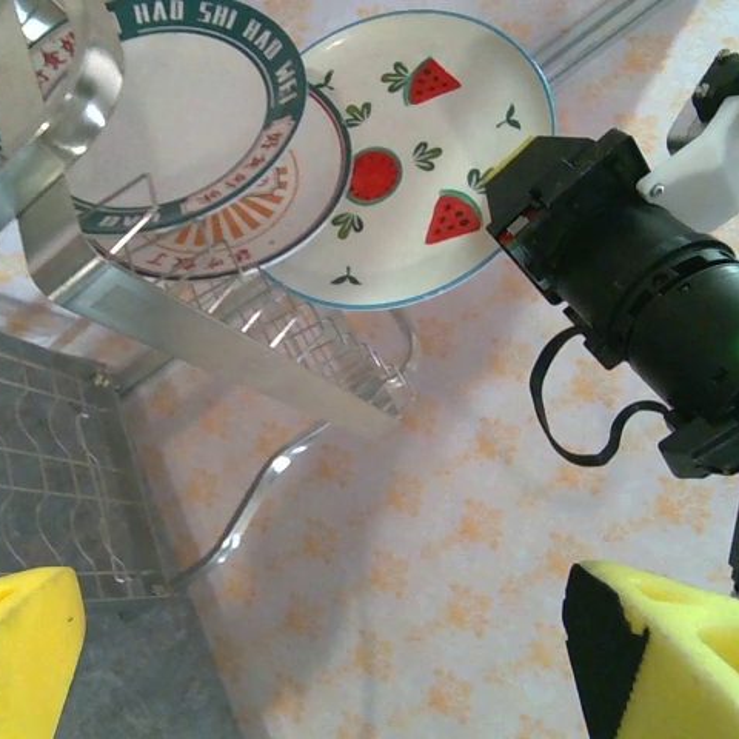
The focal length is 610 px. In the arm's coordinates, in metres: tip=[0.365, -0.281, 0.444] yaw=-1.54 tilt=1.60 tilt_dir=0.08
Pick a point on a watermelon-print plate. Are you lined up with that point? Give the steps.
Watermelon-print plate: at (439, 93)
Going straight down, the gripper lands: left of the image
Offset right in the image: about -0.026 m (measured parallel to the ground, though from here the point appears right of the landing spot)
Offset up in the image: about 0.350 m
Image right, in the arm's axes = (cos(yaw), sin(yaw)) = (cos(-1.54), sin(-1.54)) = (0.031, -1.000)
Image up, in the arm's axes = (-sin(yaw), cos(yaw)) = (1.000, 0.031)
Move = offset right * image right + offset up * image up = -0.026 * (0.031, -1.000) + 0.350 * (1.000, 0.031) = (0.349, 0.037) m
Goal = tip + move = (0.365, -0.281) + (0.349, 0.037) = (0.714, -0.244) m
Length of the move = sqrt(0.349^2 + 0.037^2) = 0.351 m
Lined up (within 0.02 m)? 0.351 >= 0.02, so no
